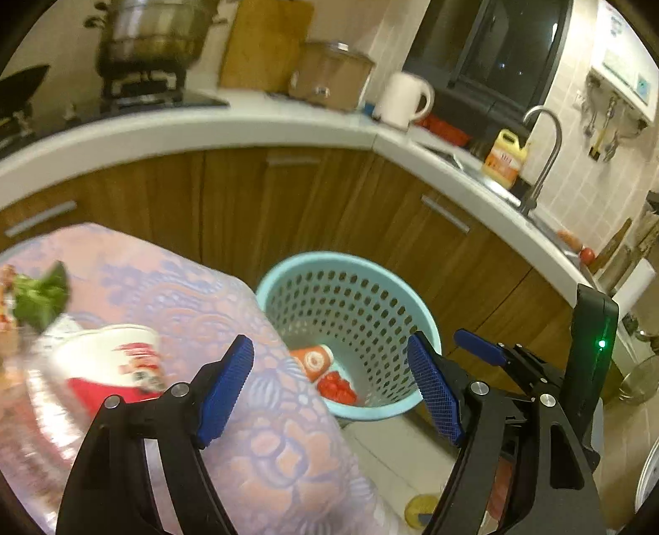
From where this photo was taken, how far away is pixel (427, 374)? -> 9 cm from the camera.
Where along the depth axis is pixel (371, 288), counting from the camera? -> Close to 45 cm.
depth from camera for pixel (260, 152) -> Depth: 44 cm.
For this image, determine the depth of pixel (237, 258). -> The camera is 59 cm from pixel (237, 258).
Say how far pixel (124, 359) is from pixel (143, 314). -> Estimated: 7 cm.
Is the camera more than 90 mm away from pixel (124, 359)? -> Yes.
